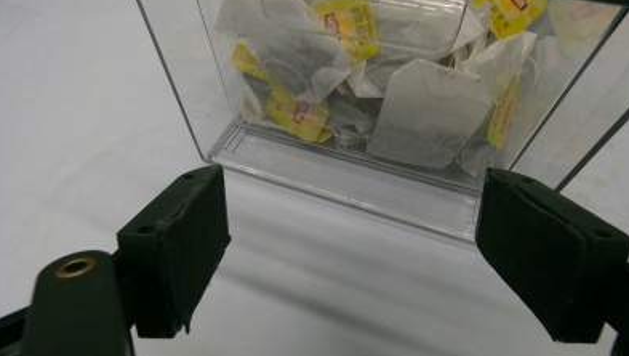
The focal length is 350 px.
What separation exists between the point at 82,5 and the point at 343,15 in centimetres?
27.5

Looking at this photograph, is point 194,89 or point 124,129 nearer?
point 194,89

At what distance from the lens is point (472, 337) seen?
133mm

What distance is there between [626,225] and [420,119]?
11.5cm

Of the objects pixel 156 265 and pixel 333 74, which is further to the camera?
pixel 333 74

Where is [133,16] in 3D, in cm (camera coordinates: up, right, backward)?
(13.2, -14.8, -28.4)

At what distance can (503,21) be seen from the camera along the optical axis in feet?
0.521

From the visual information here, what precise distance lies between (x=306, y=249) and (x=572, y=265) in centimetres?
10.6

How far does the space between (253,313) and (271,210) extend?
0.048 metres

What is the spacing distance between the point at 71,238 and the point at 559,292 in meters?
0.187

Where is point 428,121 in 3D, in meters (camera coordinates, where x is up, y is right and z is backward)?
(0.024, 0.048, -0.144)

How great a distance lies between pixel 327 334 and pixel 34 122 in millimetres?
209

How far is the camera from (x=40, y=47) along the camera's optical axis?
258mm

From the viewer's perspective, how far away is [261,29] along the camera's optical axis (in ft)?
0.481

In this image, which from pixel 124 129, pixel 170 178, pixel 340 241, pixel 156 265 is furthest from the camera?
pixel 124 129

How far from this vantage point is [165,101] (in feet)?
0.719

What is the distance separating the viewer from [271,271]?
15.1 centimetres

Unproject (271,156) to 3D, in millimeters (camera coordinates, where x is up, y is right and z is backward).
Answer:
(12, -23, -189)

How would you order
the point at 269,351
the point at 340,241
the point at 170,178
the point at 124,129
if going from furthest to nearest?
the point at 124,129, the point at 170,178, the point at 340,241, the point at 269,351

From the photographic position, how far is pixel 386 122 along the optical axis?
154 mm

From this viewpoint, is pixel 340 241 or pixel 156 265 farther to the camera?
pixel 340 241

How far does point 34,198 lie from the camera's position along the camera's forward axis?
17.6 centimetres

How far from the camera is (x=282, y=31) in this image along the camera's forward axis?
5.63 inches
